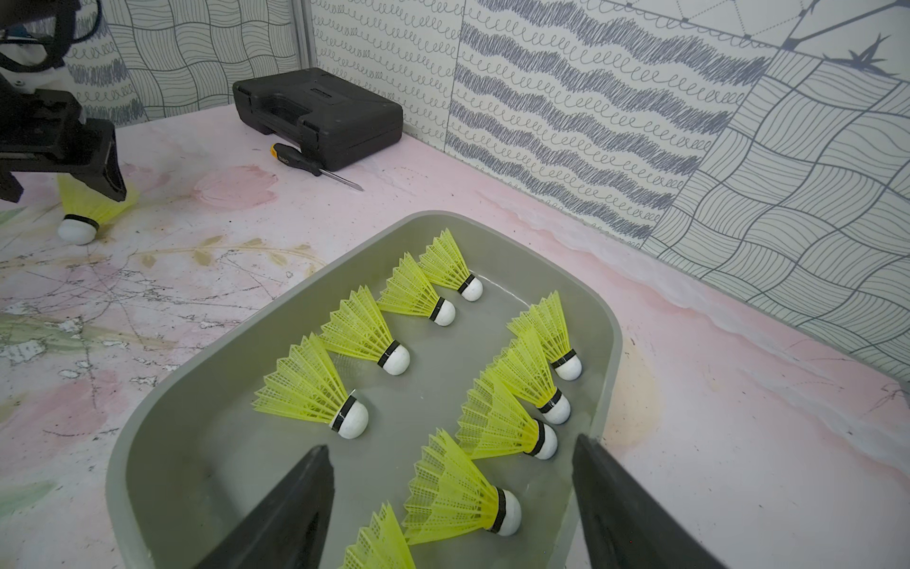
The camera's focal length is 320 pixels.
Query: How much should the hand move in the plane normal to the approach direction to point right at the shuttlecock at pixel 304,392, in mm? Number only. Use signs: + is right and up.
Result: (-109, -87)
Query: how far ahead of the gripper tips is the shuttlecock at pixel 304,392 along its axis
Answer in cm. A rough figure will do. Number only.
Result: 11
